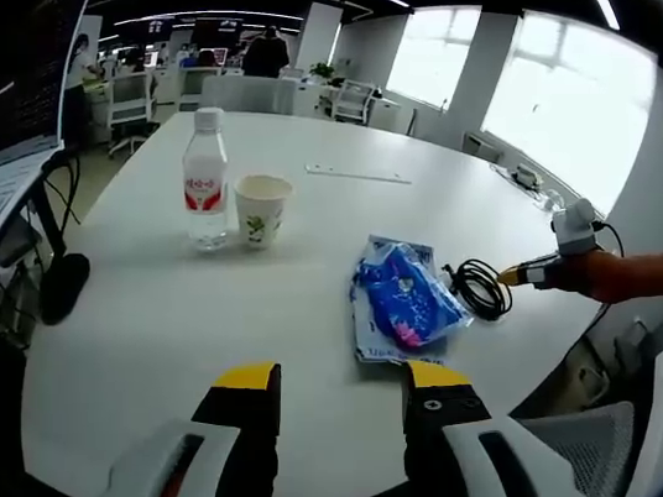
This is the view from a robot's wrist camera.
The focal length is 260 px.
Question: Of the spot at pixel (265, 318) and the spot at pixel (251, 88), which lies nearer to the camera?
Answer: spot at pixel (265, 318)

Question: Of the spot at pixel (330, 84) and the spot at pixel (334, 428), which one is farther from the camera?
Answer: spot at pixel (330, 84)

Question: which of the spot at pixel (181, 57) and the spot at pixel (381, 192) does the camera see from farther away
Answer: spot at pixel (181, 57)

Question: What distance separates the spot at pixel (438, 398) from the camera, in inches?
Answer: 3.0

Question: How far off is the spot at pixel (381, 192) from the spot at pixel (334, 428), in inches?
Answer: 19.2

